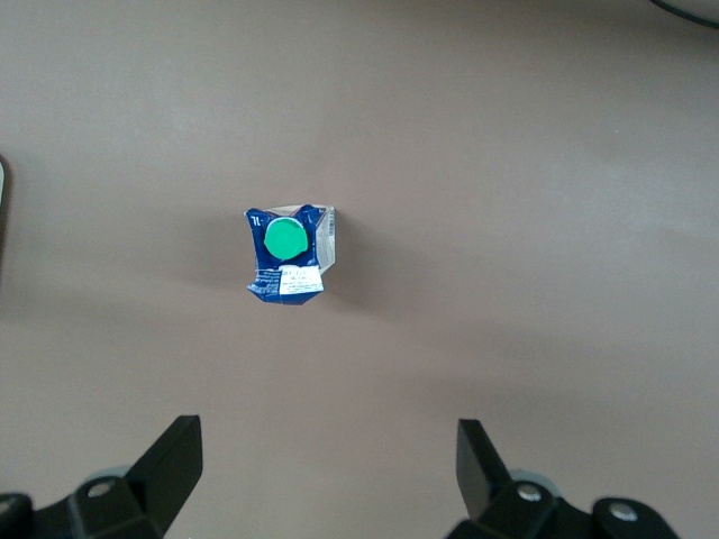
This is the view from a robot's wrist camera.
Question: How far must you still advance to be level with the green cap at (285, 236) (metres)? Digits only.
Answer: 0.195

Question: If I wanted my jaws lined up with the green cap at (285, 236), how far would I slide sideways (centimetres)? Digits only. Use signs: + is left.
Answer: 4.9

